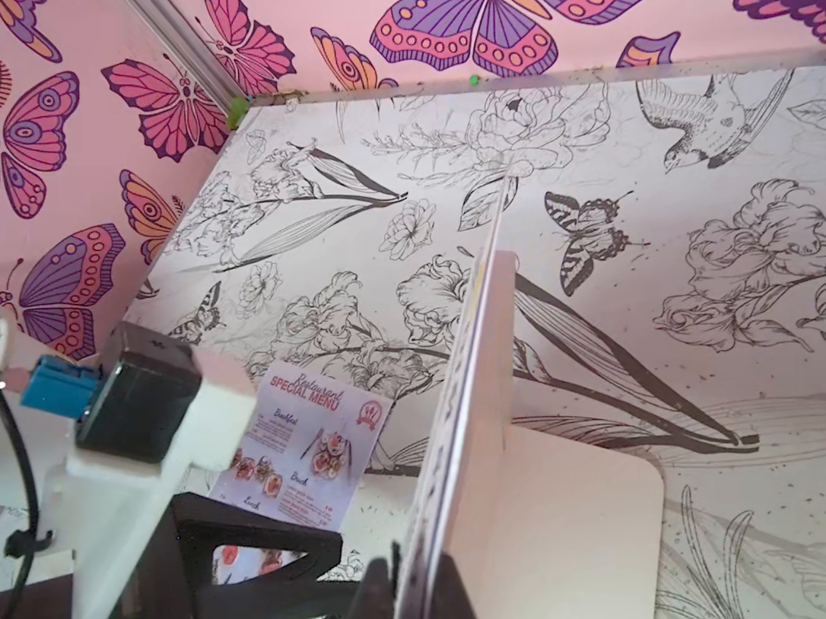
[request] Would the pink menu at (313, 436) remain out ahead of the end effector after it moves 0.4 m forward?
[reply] Nope.
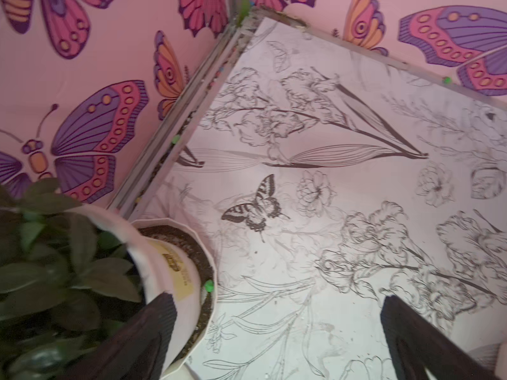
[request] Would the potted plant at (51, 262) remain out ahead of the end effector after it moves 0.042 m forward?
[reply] Nope.
